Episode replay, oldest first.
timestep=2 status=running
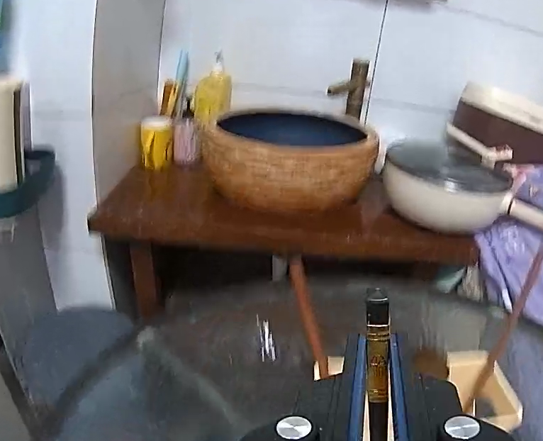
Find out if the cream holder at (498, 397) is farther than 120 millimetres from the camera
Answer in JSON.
{"result": true}
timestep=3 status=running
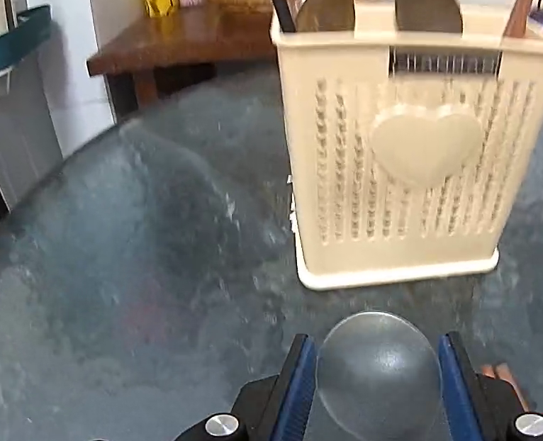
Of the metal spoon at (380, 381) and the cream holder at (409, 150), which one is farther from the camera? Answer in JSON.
{"result": "cream holder"}
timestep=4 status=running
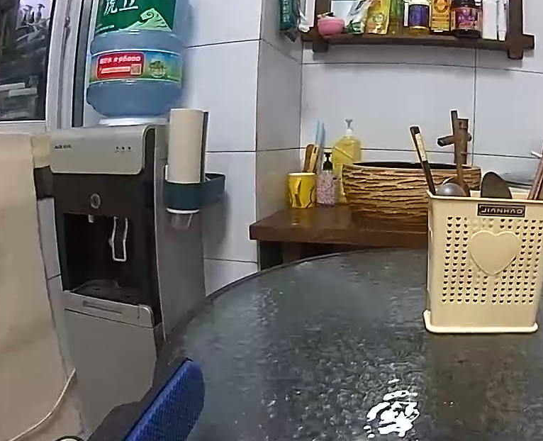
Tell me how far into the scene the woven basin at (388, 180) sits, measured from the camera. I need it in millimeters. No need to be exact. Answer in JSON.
{"result_mm": 1020}
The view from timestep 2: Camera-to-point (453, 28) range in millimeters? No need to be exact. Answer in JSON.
{"result_mm": 1036}
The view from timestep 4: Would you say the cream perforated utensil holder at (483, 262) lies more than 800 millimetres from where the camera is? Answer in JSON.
{"result": false}
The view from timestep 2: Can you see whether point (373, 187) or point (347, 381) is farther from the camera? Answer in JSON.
{"result": "point (373, 187)"}
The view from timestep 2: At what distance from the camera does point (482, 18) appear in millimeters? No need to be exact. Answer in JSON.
{"result_mm": 1012}
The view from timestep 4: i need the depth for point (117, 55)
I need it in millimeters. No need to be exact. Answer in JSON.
{"result_mm": 956}
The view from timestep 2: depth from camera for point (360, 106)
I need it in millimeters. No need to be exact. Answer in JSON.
{"result_mm": 1076}
